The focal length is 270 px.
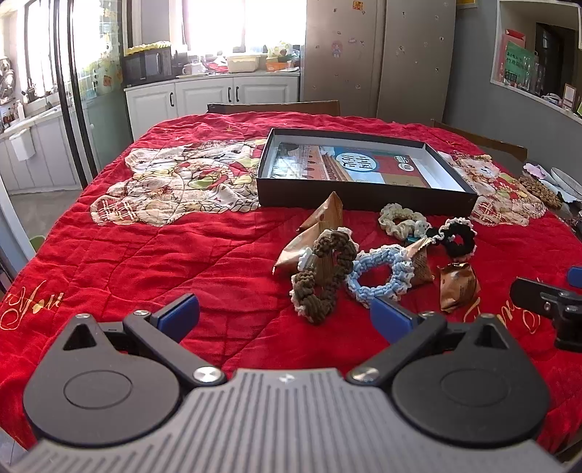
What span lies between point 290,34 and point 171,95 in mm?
1046

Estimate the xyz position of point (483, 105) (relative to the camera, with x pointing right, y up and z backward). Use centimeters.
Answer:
(106.7, 68.5, -106.9)

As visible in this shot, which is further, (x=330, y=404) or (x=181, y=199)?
(x=181, y=199)

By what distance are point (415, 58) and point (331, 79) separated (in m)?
0.53

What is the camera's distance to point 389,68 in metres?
1.26

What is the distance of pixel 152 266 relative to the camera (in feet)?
0.84

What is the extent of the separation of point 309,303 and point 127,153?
51.7cm

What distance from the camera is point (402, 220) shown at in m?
0.33

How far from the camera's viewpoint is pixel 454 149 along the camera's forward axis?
0.58m

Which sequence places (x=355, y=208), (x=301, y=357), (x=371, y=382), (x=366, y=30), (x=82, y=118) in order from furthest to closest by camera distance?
1. (x=82, y=118)
2. (x=366, y=30)
3. (x=355, y=208)
4. (x=301, y=357)
5. (x=371, y=382)

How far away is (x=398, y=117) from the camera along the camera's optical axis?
4.678ft

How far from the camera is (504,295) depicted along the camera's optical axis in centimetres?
22.3

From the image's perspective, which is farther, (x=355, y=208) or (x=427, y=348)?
(x=355, y=208)

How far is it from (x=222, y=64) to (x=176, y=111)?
50.5 cm

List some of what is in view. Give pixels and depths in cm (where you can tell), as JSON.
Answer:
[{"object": "blue scrunchie", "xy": [379, 276], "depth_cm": 25.4}, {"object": "shallow black box", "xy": [363, 198], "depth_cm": 33.3}, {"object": "brown scrunchie", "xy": [324, 276], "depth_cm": 22.5}, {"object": "black scrunchie", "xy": [457, 238], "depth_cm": 28.6}, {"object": "red quilt", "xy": [181, 261], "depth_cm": 26.4}, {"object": "cream scrunchie", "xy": [400, 220]}]

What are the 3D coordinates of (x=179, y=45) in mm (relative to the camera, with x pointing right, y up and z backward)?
(-896, 1541, -1732)

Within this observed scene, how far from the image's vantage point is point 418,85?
1.30 meters

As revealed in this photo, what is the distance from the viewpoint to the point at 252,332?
204 mm
